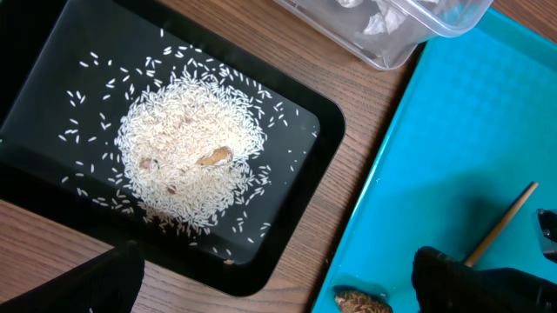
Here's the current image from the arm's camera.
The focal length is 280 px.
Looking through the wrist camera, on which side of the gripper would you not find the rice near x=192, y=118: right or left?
Right
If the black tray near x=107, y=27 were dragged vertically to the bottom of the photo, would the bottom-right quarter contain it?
No
